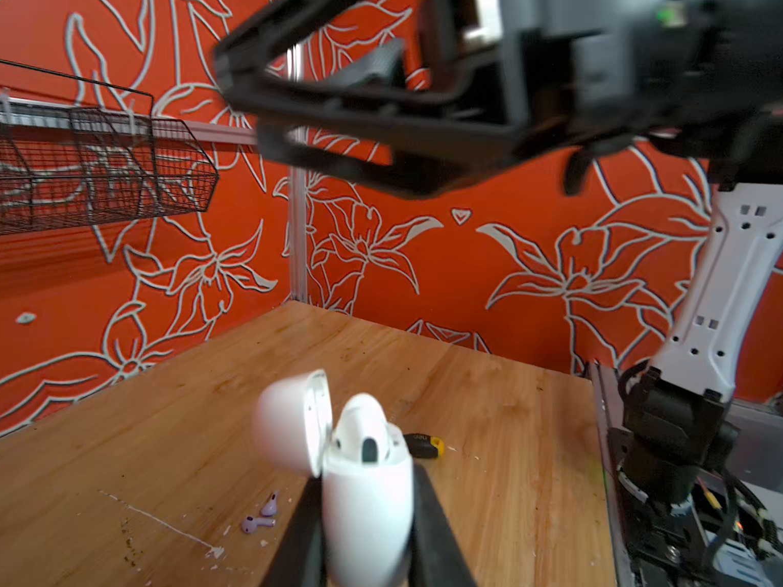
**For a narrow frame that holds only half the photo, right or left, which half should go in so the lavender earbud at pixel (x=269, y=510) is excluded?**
Right.

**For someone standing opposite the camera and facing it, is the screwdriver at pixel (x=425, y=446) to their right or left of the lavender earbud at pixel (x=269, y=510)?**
Left.

